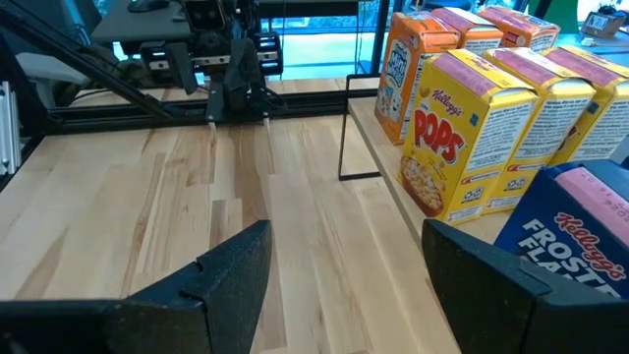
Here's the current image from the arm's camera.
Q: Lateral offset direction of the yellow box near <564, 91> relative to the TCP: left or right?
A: Right.
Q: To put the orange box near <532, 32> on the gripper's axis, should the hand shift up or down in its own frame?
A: Shift up.
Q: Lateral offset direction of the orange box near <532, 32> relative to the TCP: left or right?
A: Right.
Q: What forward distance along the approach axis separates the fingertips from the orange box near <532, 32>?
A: Around 23.8cm forward.
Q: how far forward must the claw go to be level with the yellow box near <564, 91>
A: 11.8cm or so.
